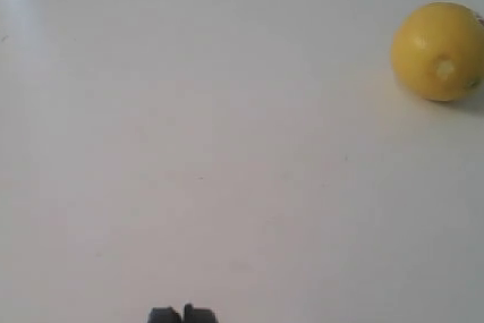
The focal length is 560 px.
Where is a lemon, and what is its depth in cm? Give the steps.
Position in the image: (444, 49)
Edge pixels: (407, 17), (476, 86)
Size in pixels = √((476 − 407)² + (86 − 17)²) = 98 px
True size ≈ 6.1 cm
Depth = focal length × true size / size in pixels = 560 × 6.1 / 98 = 34.9 cm
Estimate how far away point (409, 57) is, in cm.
35.1
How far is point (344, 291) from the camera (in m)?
0.271
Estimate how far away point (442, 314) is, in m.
0.260
